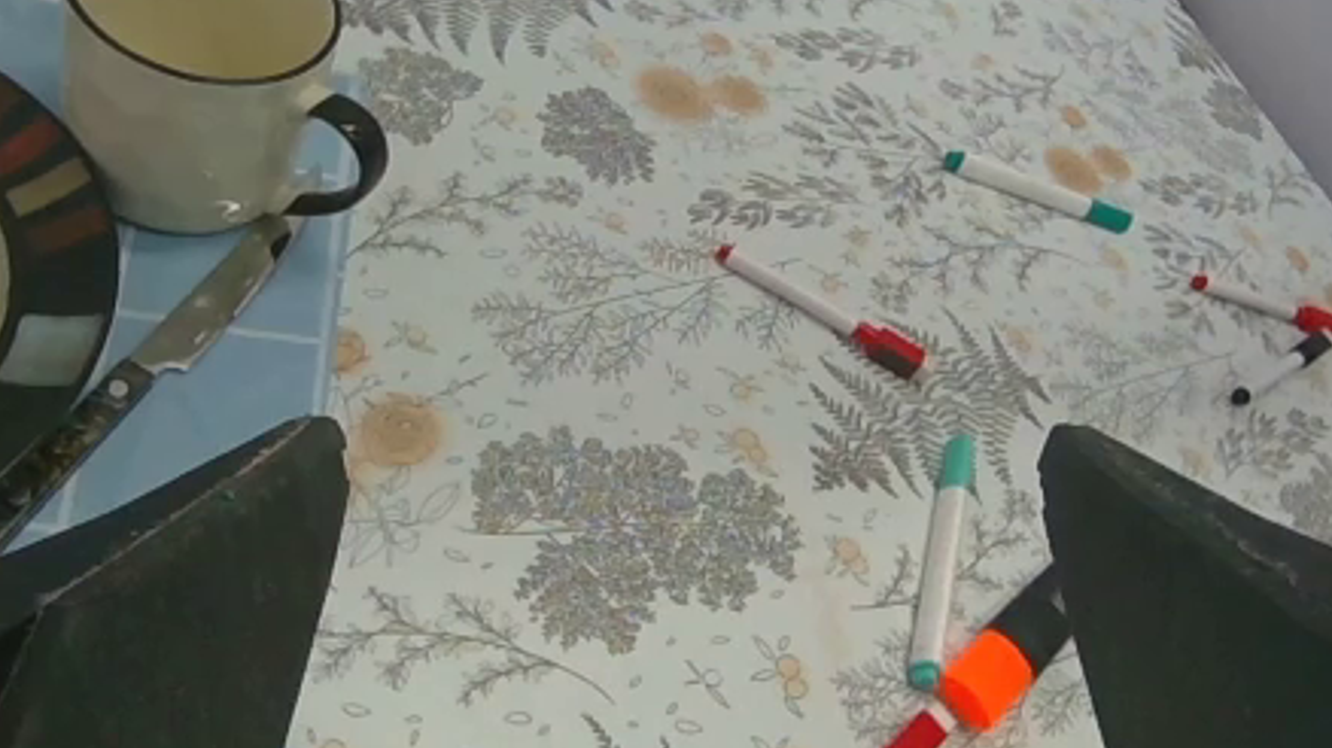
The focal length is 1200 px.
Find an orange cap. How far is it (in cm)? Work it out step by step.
Position in the image: (986, 676)
Edges: (960, 654), (1011, 706)
Apparent size = √((1011 - 960)² + (706 - 654)²) = 73 px
Real size ≈ 2.7 cm
Distance from the camera = focal length · real size / apparent size = 1200 · 2.7 / 73 = 44.4 cm
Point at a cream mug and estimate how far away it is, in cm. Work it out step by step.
Position in the image: (202, 19)
Edges: (64, 82), (335, 43)
Apparent size = √((335 - 64)² + (82 - 43)²) = 274 px
Real size ≈ 8.8 cm
Distance from the camera = focal length · real size / apparent size = 1200 · 8.8 / 274 = 38.5 cm
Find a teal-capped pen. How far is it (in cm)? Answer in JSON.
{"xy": [959, 454], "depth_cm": 52.6}
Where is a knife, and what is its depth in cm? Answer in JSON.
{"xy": [196, 323], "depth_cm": 41.7}
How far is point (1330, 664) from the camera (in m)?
0.082
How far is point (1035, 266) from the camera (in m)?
0.644
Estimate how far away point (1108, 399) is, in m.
0.600
